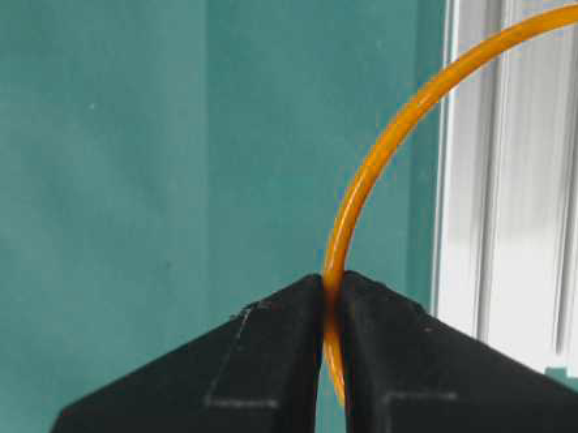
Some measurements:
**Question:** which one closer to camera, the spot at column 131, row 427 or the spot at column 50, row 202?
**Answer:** spot at column 131, row 427

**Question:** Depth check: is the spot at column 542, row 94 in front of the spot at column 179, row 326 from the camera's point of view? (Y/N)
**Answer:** Y.

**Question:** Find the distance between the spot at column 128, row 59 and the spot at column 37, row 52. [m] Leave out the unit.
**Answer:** 0.033

